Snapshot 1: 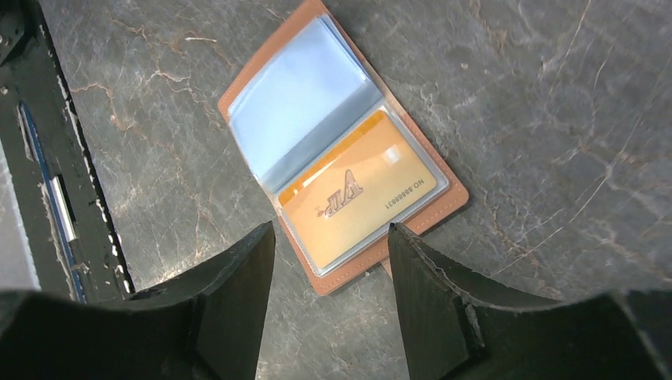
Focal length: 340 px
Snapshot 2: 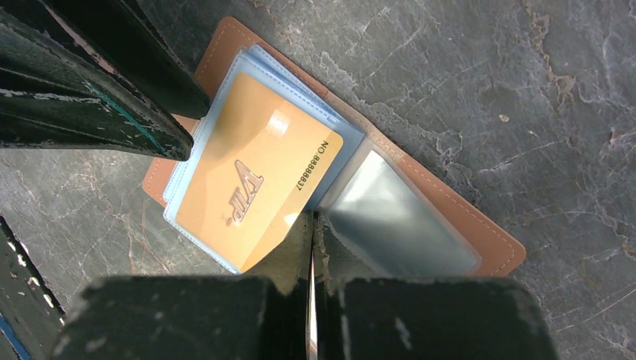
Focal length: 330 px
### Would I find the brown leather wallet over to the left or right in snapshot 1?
Right.

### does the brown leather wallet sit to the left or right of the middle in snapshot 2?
Right.

